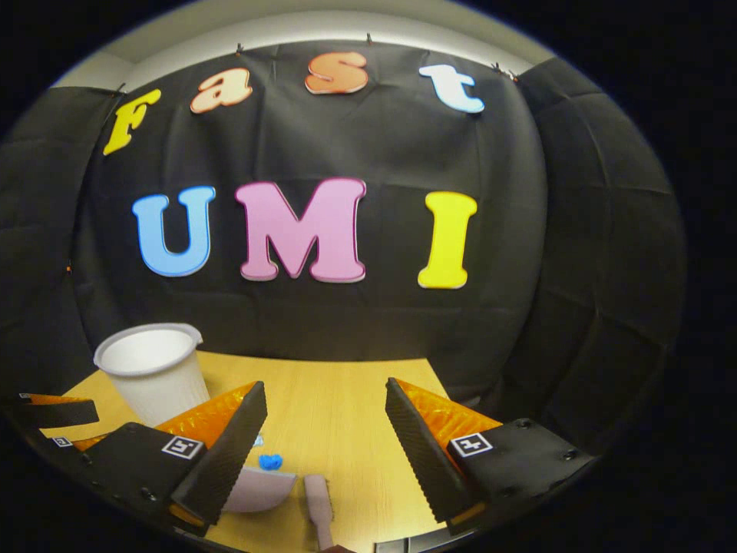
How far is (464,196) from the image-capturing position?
0.666 meters

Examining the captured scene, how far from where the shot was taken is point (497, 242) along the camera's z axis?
0.722 metres

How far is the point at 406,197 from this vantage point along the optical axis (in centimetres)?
64.2

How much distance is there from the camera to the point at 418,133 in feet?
1.980

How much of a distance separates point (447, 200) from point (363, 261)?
1.041ft

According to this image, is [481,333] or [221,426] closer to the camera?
[221,426]

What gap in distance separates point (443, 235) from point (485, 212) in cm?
18.2

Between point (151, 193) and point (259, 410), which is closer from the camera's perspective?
point (259, 410)

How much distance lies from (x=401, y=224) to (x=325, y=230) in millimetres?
209

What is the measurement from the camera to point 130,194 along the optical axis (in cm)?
44.3

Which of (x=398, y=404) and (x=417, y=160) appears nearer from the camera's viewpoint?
(x=398, y=404)

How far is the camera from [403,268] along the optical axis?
0.690m

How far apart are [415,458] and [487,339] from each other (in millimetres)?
860

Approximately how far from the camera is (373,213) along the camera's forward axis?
639 mm

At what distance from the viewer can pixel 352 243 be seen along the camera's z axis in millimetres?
649

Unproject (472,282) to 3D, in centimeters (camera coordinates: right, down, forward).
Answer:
(33.6, 1.9, 74.0)

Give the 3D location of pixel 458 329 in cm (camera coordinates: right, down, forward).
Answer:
(31.0, 19.8, 77.6)
